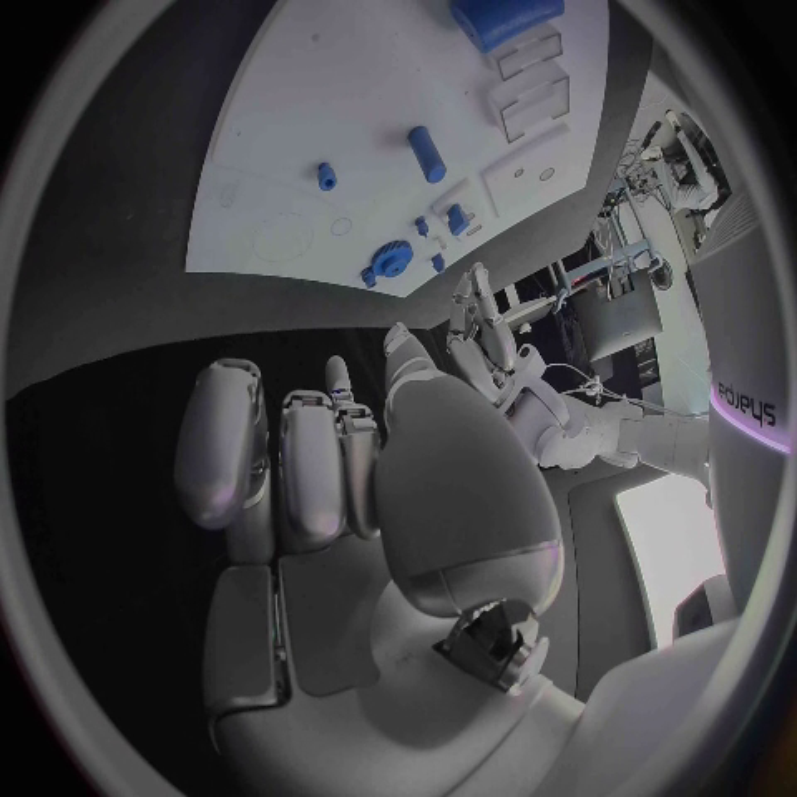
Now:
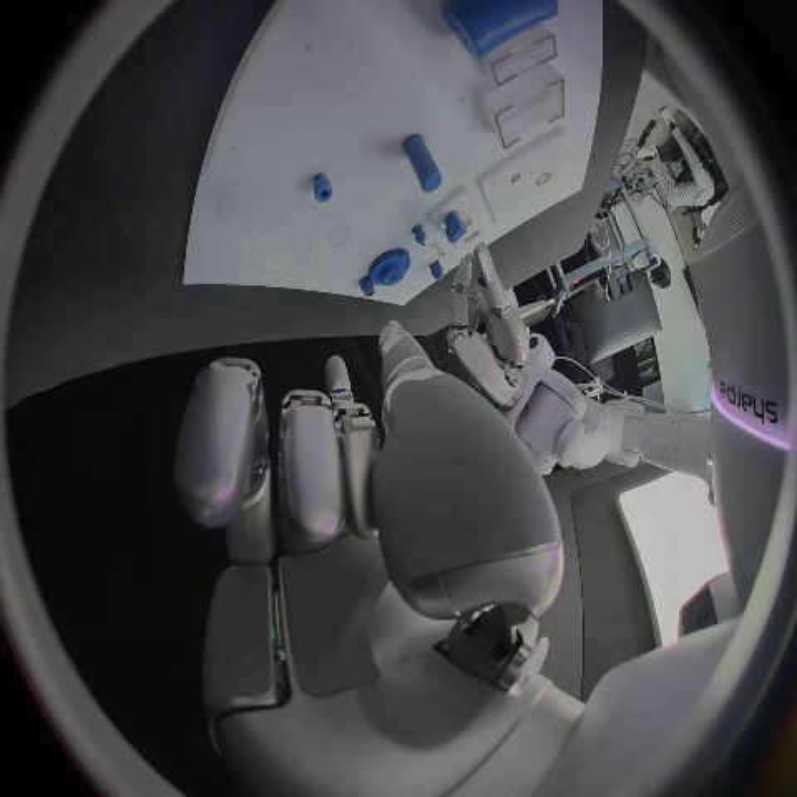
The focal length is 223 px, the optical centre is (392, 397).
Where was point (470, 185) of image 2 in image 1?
[474, 178]
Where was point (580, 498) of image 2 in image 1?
[577, 497]
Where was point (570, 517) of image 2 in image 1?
[567, 514]
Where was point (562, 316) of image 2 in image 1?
[563, 313]
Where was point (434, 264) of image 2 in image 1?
[436, 257]
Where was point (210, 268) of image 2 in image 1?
[212, 256]
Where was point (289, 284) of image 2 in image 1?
[291, 274]
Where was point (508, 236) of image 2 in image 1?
[511, 231]
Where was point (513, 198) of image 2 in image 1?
[516, 193]
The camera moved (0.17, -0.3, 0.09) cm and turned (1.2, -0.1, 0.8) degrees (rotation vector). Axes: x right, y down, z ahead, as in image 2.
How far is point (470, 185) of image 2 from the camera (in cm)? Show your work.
Same point in image 1: (474, 178)
Lens distortion: too large to triangulate
Estimated depth ≈ 19.6 cm
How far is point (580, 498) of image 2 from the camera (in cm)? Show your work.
Same point in image 1: (577, 497)
Lens distortion: too large to triangulate
Estimated depth ≈ 166.0 cm
